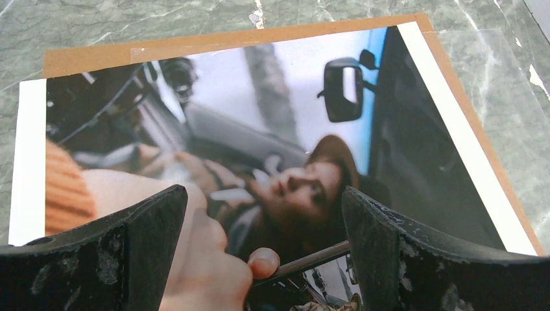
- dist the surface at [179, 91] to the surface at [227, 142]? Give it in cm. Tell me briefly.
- Around 5.3 centimeters.
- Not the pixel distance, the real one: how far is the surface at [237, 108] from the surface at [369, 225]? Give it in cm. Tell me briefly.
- Roughly 12.5 centimeters in a straight line.
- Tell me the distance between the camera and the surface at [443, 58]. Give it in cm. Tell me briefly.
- Approximately 22.9 centimeters.
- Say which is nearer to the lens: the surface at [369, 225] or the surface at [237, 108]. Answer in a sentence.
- The surface at [369, 225] sits closer.
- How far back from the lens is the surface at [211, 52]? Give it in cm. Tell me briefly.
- Estimated at 21.0 centimeters.
